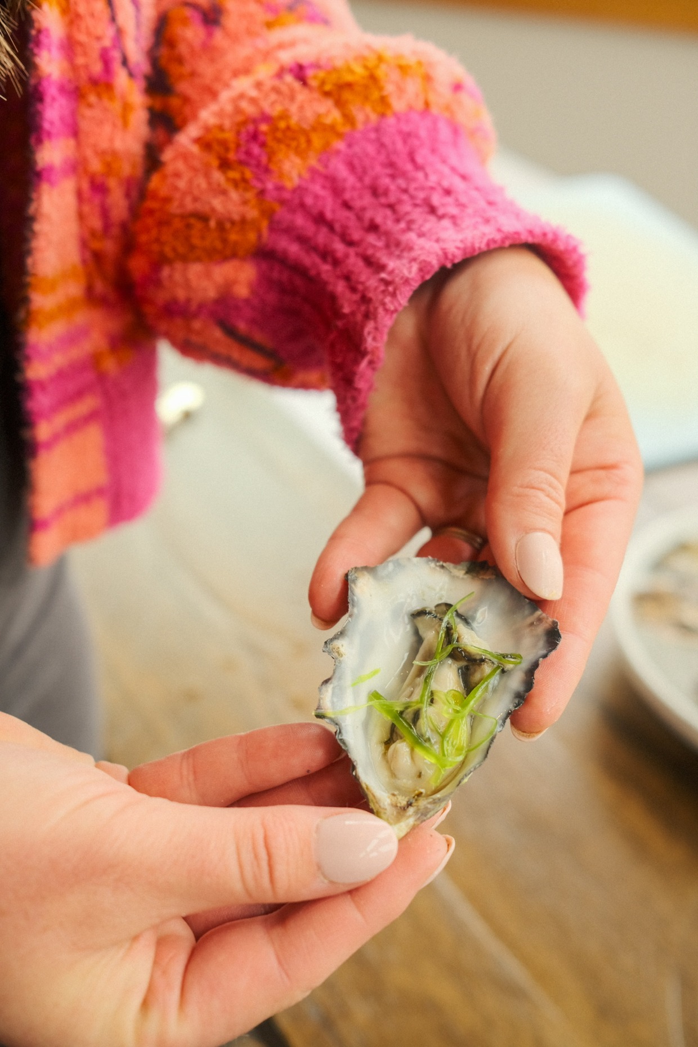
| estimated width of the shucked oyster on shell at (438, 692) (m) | 0.049 |
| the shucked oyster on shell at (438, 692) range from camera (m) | 0.285 |
